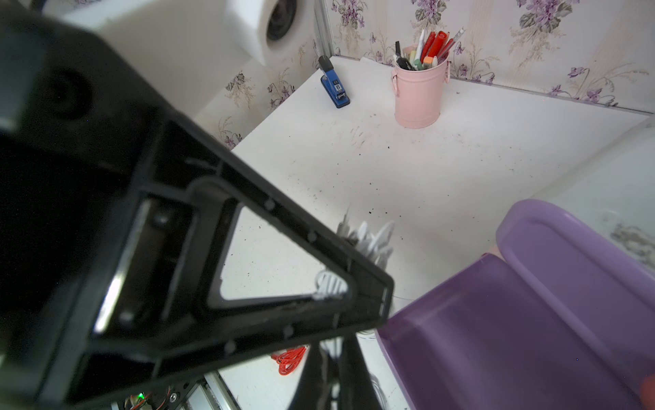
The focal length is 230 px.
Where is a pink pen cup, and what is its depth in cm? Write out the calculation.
Location: (417, 86)
Edges: (420, 71), (426, 126)
Size in the image = √((426 − 420)² + (126 − 71)²) = 55 px
Real size ≈ 10.6 cm
Depth = focal length × real size ÷ size in the image = 230 × 10.6 ÷ 55 = 44.3 cm
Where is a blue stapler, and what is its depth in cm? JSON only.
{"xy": [331, 81], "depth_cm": 56.6}
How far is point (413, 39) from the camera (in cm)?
57.0
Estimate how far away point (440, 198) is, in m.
0.384
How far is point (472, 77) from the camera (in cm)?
53.9
